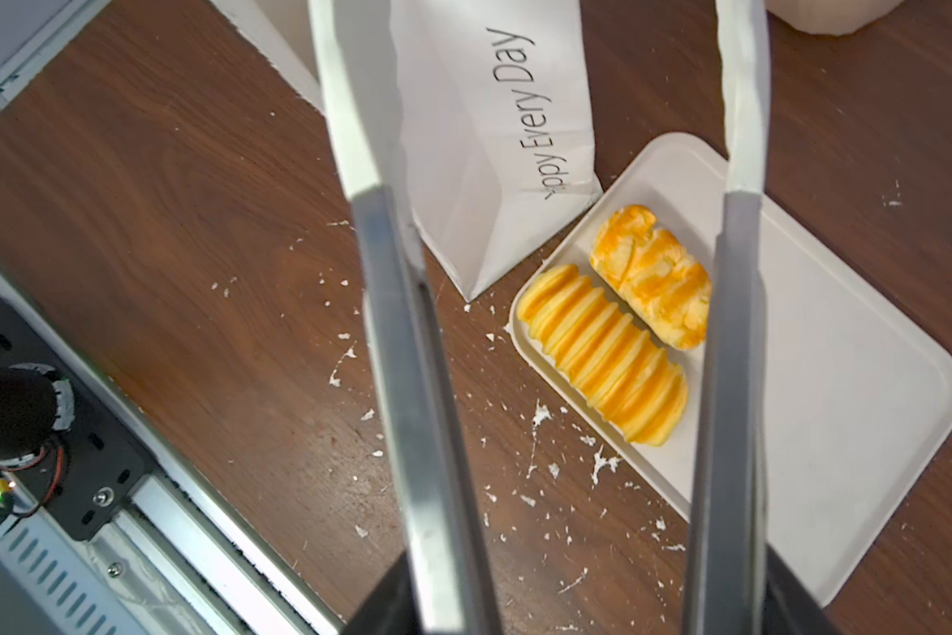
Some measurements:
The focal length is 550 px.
lateral gap to the bread located at (605, 352) (inches; use signs: + is right):
1.1
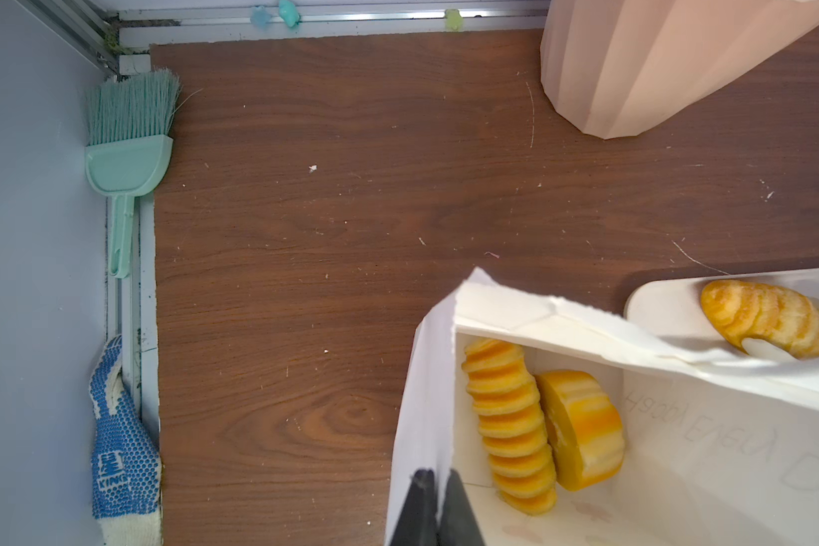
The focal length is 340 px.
lateral gap to the peach flowerpot (inches; use signs: + is right):
5.9
